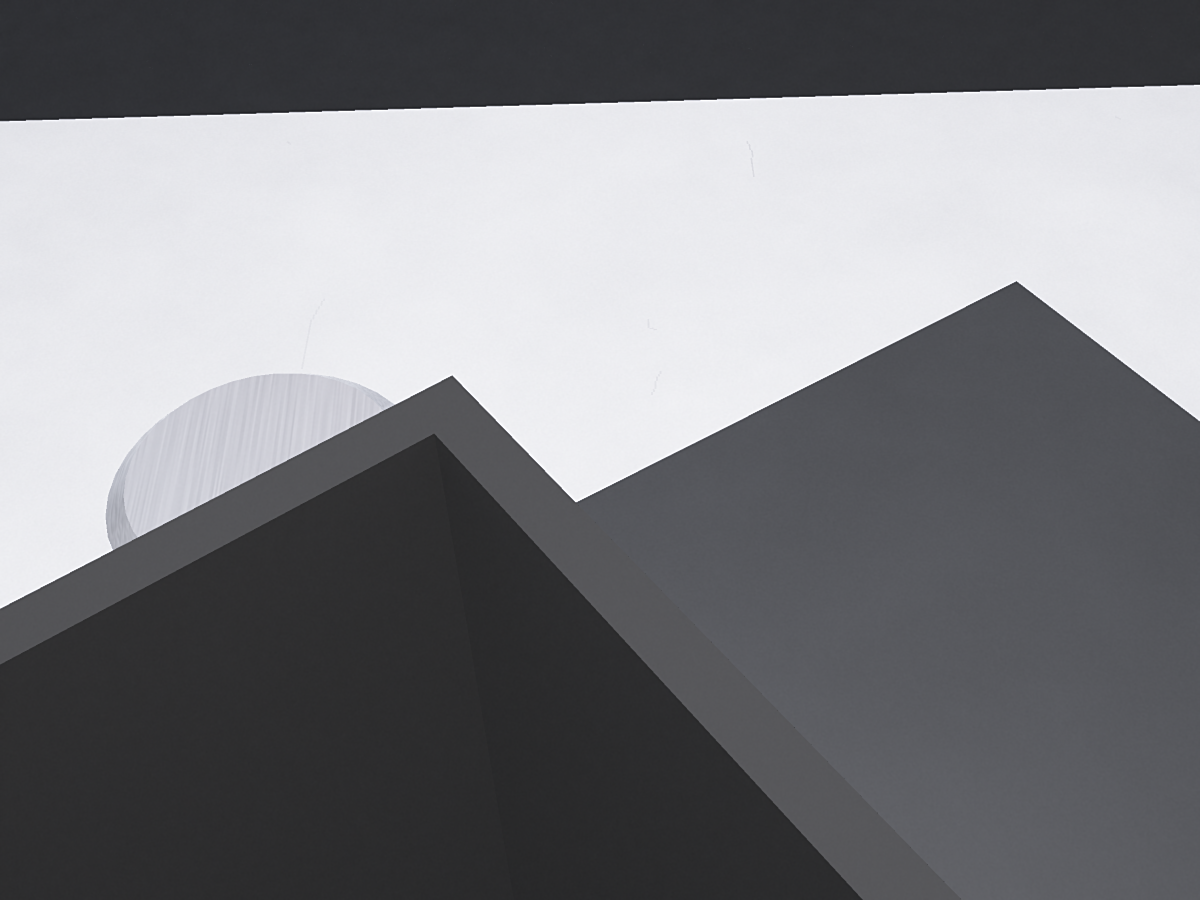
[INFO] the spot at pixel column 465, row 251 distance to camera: 473 mm
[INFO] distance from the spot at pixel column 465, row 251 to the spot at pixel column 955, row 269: 164 mm
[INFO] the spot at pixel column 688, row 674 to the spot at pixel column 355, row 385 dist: 108 mm
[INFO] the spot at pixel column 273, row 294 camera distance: 461 mm
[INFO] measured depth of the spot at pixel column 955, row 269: 460 mm
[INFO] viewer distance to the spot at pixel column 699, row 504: 342 mm
